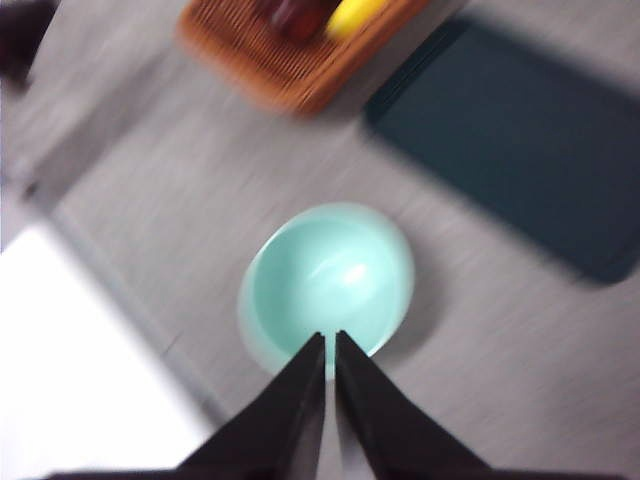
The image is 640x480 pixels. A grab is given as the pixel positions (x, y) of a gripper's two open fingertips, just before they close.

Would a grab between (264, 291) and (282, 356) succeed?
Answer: No

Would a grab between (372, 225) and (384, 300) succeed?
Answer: No

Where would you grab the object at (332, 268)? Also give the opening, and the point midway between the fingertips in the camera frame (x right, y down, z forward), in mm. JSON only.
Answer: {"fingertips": [[346, 273], [397, 234]], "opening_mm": 50, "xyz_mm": [35, 12, 353]}

